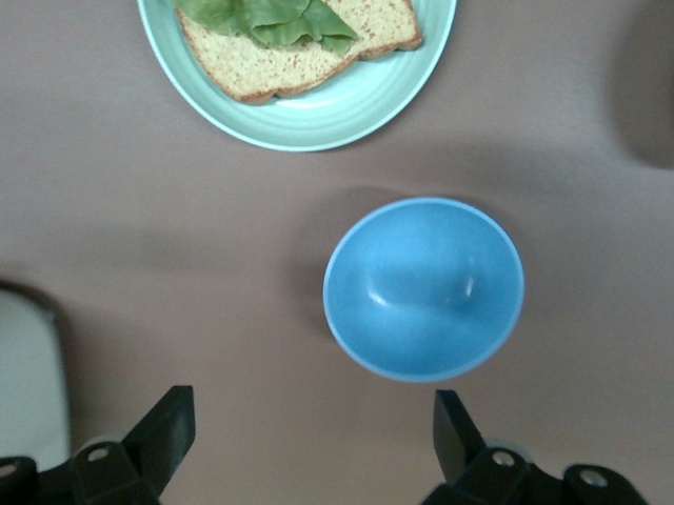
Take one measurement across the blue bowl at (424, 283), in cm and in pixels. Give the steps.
Physical size ≈ 13.5 cm
Edges: (323, 289), (523, 289)
Apparent size = 523 − 323 = 200 px
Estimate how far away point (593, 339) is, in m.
0.343
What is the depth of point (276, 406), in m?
0.376
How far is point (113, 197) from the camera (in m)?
0.321
